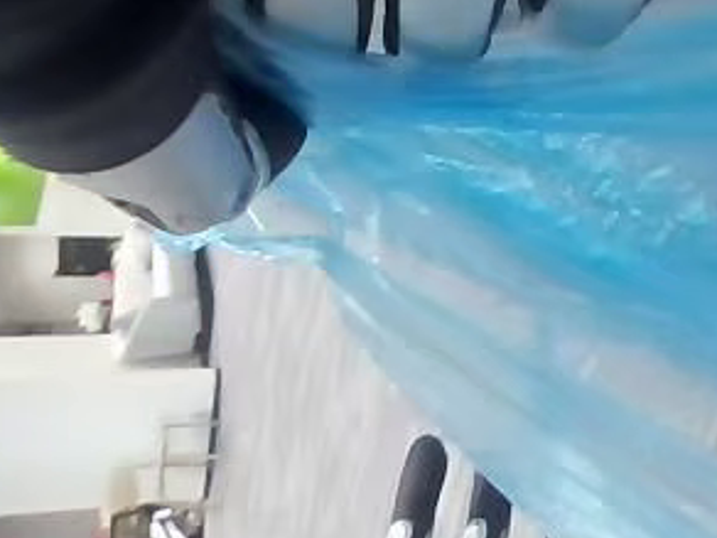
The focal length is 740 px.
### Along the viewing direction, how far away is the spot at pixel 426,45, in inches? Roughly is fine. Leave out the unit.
4

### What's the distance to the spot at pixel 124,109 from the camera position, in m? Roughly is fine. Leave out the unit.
0.09

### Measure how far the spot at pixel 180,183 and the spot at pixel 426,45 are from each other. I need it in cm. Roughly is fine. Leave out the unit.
4

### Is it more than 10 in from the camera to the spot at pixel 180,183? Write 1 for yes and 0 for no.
0

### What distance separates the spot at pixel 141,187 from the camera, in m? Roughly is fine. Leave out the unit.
0.11

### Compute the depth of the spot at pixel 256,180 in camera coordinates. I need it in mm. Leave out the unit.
124

